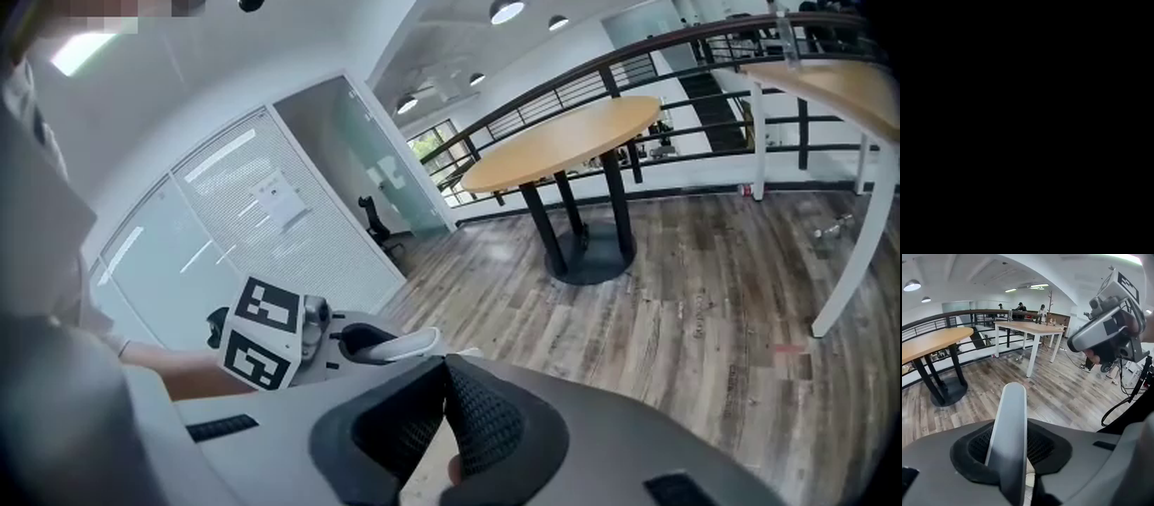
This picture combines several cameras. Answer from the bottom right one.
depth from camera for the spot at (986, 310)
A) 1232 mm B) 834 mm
A) 1232 mm
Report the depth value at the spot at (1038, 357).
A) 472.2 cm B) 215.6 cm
B) 215.6 cm
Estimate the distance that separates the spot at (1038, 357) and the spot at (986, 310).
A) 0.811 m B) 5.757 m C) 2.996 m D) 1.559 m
D) 1.559 m
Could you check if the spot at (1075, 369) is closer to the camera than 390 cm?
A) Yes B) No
A) Yes
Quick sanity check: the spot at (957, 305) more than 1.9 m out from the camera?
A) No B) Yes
B) Yes
